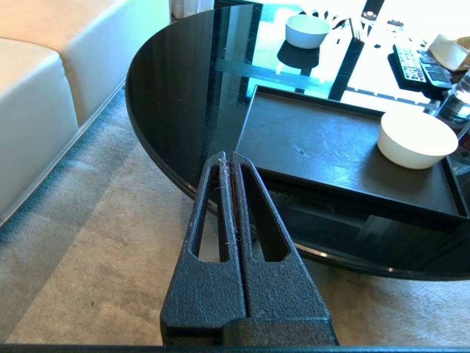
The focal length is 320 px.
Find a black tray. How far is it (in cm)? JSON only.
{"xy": [308, 138], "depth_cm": 57.8}
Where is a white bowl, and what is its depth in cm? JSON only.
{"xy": [417, 139], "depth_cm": 53.7}
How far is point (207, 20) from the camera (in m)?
0.91
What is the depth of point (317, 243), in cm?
42.6
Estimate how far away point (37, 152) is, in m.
0.85
